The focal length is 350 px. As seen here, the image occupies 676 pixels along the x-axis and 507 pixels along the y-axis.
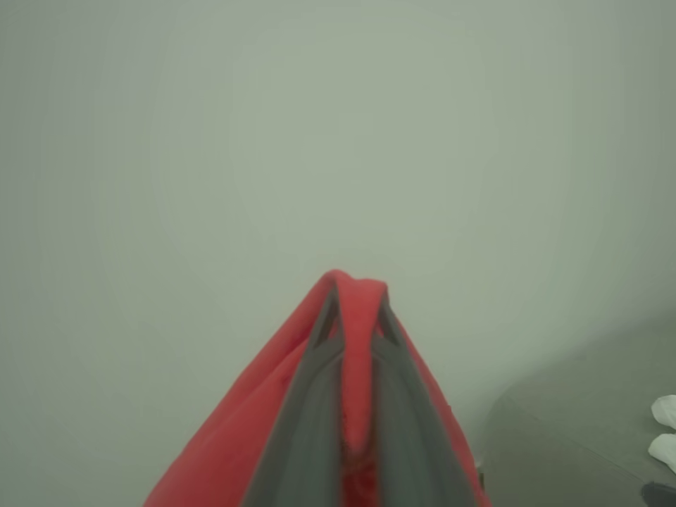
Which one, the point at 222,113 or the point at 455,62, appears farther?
the point at 455,62

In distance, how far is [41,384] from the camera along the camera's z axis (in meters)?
0.506

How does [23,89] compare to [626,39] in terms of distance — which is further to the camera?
[626,39]

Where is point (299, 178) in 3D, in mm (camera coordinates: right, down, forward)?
(-62, -125, 582)

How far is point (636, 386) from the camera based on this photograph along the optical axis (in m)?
0.488

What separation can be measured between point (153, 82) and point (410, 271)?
0.514 meters

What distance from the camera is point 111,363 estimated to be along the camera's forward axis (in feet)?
1.744

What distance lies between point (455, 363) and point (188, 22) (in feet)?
2.531

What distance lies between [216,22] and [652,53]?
0.964 meters

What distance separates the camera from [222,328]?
573mm

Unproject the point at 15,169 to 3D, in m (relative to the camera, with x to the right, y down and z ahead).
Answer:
(-0.431, -0.112, 0.471)

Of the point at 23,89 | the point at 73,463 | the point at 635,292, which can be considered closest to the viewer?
the point at 23,89

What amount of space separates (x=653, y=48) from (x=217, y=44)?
971 mm

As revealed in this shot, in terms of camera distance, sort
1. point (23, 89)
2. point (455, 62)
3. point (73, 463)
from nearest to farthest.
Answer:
point (23, 89) < point (73, 463) < point (455, 62)

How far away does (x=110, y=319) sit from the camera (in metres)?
0.525

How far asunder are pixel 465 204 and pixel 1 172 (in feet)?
2.401

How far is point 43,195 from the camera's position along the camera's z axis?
48.4 centimetres

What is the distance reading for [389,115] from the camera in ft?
2.003

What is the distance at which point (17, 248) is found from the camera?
1.578ft

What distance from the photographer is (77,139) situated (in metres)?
0.489

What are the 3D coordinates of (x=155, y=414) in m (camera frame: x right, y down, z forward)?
(-0.296, 0.261, 0.559)

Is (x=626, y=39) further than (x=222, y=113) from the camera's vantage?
Yes

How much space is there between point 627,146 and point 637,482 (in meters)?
0.756
